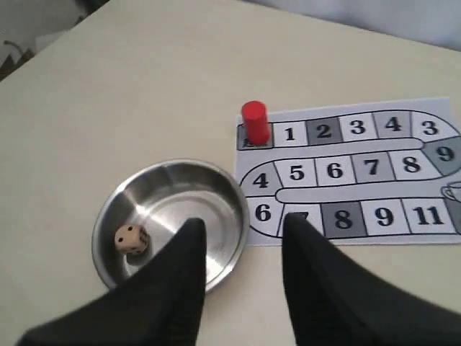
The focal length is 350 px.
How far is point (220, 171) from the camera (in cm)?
42.8
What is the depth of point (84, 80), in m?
0.65
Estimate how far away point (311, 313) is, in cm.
8.4
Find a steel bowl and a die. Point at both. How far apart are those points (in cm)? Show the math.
Steel bowl: at (171, 191), depth ≈ 47.1 cm
Die: at (132, 238), depth ≈ 41.3 cm
Offset in the image plane ≈ 6.1 cm
Depth offset = 47.1 - 41.3 = 5.8 cm
Distance = √(offset in the image plane² + depth offset²) = √(6.1² + 5.8²) = 8.4 cm
